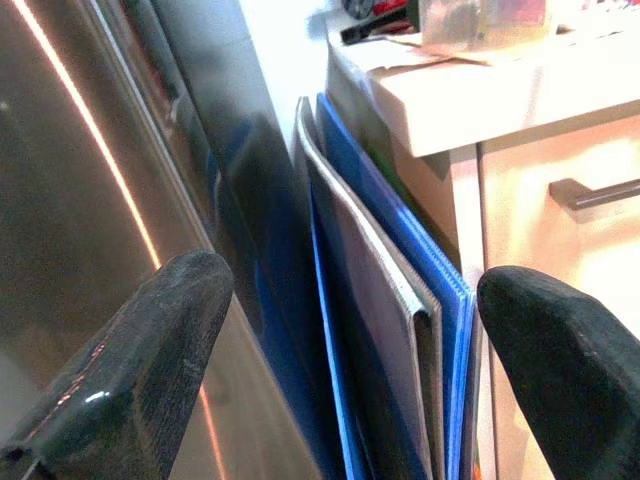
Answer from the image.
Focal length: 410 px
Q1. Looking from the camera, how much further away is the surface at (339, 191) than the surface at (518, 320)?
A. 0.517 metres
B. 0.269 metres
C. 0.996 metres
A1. B.

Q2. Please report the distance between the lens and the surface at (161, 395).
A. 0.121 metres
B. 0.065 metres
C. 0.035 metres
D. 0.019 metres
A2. B.

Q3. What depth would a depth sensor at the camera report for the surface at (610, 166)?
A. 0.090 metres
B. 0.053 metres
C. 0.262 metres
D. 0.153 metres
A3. C.

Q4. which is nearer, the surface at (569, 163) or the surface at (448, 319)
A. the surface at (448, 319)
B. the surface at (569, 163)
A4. A.

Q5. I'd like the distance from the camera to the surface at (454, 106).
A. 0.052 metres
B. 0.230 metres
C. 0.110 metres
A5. B.

